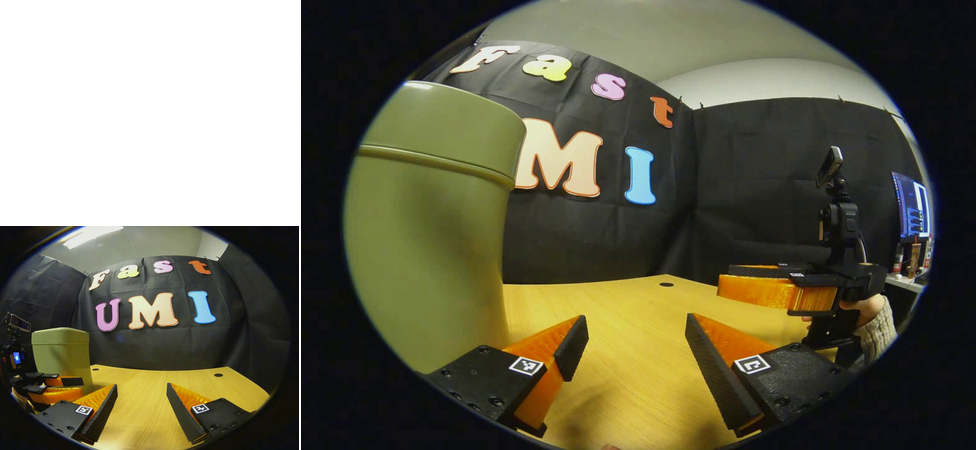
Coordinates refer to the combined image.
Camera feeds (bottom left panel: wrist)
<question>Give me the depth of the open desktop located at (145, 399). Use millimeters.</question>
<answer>Estimated at 318 millimeters.</answer>
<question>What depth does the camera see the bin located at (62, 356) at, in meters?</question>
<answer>0.206 meters or so.</answer>
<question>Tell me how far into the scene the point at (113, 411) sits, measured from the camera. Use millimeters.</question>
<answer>That's 226 millimeters.</answer>
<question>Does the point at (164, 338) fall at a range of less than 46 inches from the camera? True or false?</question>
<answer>True</answer>
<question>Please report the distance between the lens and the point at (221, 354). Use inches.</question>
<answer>Estimated at 22.6 inches.</answer>
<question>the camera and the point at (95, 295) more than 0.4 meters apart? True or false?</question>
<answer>True</answer>
